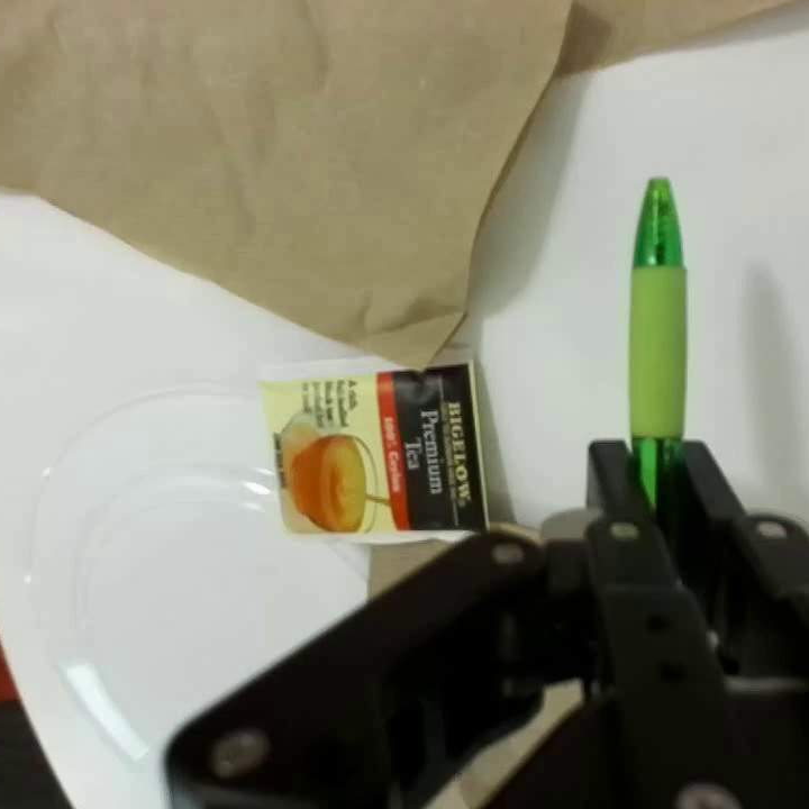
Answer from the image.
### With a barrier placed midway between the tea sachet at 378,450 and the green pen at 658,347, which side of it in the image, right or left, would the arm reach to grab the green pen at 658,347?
right

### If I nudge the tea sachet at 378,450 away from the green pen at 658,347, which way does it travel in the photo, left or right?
left

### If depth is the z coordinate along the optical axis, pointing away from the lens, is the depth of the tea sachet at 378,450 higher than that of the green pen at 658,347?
yes

